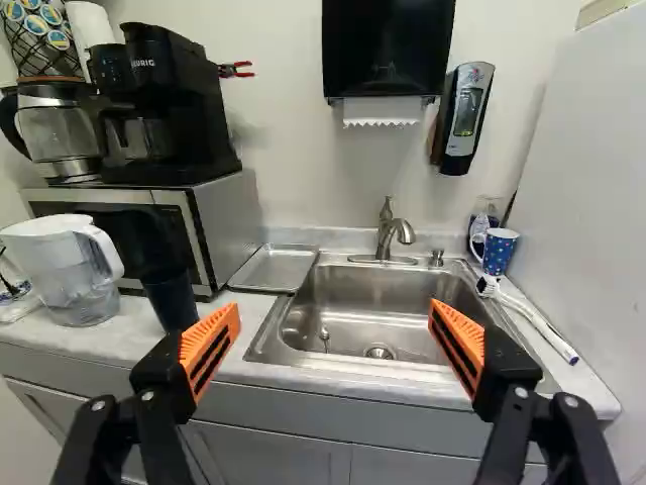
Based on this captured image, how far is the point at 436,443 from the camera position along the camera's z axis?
1.627ft

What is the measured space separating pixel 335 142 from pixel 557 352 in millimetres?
833

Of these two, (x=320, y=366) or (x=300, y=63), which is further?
(x=300, y=63)

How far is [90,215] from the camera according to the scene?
58.7 cm

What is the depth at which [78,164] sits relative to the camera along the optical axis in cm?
61.4

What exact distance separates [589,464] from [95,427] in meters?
0.180

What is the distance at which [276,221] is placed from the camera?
996mm

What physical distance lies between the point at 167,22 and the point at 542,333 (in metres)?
1.393

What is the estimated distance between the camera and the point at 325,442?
543 millimetres

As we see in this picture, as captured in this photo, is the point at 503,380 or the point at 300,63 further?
the point at 300,63

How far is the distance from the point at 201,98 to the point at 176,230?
1.122 ft

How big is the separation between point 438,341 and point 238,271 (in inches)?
28.10

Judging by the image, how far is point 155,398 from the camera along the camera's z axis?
102mm

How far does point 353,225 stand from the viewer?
3.153ft

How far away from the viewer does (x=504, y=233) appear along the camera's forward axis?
75.3 cm

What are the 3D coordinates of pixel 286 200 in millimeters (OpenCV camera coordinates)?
(-180, -207, 955)

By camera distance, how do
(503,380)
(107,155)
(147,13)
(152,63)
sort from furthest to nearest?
(147,13), (107,155), (152,63), (503,380)

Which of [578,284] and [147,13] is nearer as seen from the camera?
[578,284]

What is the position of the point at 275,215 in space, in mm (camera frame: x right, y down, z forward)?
(-231, -151, 986)

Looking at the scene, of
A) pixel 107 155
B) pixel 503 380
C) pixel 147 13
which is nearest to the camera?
pixel 503 380

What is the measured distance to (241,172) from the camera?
30.11 inches

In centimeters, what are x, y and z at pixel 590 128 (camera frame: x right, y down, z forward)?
(56.8, -27.2, 50.7)

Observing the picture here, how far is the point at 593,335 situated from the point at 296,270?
2.452 feet
